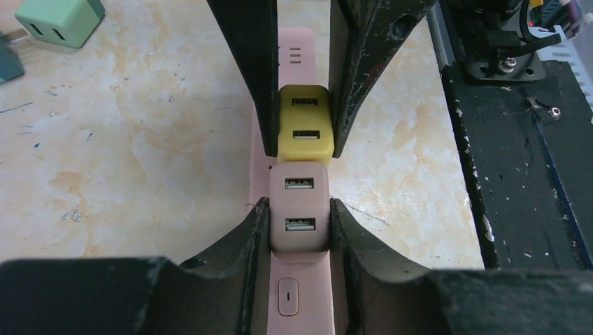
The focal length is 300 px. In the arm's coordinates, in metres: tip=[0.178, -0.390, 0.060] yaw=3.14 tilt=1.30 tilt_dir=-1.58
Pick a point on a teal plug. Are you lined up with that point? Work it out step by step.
Teal plug: at (60, 21)
Where the gripper would land, going straight down: (301, 206)
Error right in the picture ≈ -0.178 m
Error up in the picture ≈ 0.147 m
Picture right, in the arm's axes = (cos(yaw), sin(yaw)) = (cos(3.14), sin(3.14)) = (-1.000, 0.002)
Picture up, in the arm's axes = (-sin(yaw), cos(yaw)) = (-0.002, -1.000)
Move = error right · picture right + error up · picture up = -0.178 · (-1.000, 0.002) + 0.147 · (-0.002, -1.000) = (0.178, -0.147) m
New position = tip + move = (0.178, -0.390) + (0.178, -0.147) = (0.356, -0.537) m
Distance to move = √(0.178² + (-0.147)²) = 0.231 m
Lined up (within 0.02 m)? 0.231 ≥ 0.02, so no
